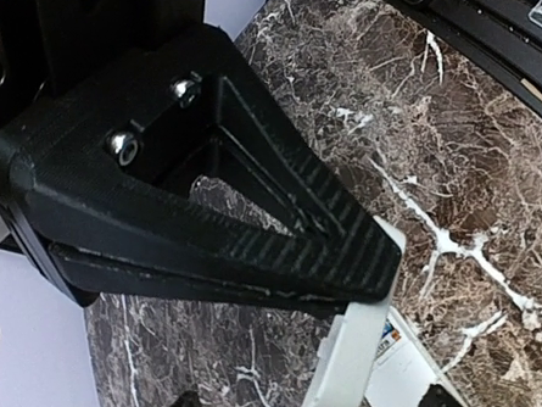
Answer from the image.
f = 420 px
Report the depth value at the spot at <68, 269>. [inches]
=> 3.7 inches
Check: the spot at <133, 327> nearer than 10 inches to camera?
=> no
If I'm looking through this camera, how far away is the spot at <213, 17> in inches?
=> 23.6 inches
How far back from the lens is the spot at <355, 81> in inches?
=> 14.8 inches
Camera-wise, the spot at <409, 366> or the spot at <90, 347>, which is closer?
=> the spot at <409, 366>
Is the spot at <305, 363> out past 6 inches from the camera?
=> yes
